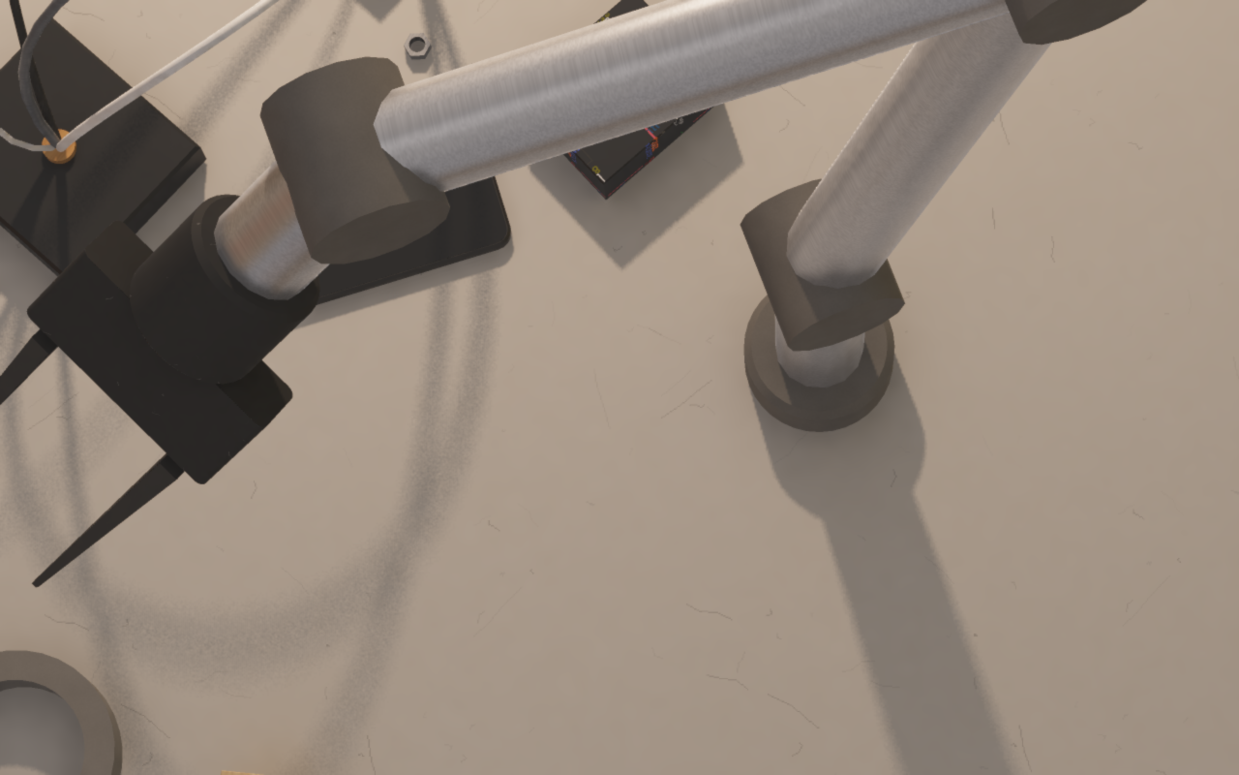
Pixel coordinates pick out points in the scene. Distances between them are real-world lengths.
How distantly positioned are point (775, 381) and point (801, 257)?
0.199m

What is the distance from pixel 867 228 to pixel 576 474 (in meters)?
0.335

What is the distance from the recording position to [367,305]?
1999 millimetres

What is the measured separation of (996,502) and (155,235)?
18.77 inches

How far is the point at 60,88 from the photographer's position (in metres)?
2.009

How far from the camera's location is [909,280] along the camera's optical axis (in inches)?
78.33

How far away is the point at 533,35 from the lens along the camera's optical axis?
6.666ft

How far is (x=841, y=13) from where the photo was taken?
4.771 feet

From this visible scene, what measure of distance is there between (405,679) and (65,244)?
0.297 meters

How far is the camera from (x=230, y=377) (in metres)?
1.586

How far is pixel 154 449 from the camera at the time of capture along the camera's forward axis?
1.985 m

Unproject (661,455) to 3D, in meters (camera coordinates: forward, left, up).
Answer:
(1.972, -0.022, -0.036)

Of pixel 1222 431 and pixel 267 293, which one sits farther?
pixel 1222 431

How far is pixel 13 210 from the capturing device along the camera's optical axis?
6.542 ft

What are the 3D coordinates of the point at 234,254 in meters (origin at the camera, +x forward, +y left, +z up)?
(1.547, 0.161, 0.056)

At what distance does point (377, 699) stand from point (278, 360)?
7.58 inches

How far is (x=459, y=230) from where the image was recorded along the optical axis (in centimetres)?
199.8

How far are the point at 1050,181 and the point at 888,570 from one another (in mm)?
231

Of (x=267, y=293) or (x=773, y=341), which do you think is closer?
(x=267, y=293)

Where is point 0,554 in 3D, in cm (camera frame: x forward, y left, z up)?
(197.5, 33.0, -8.9)
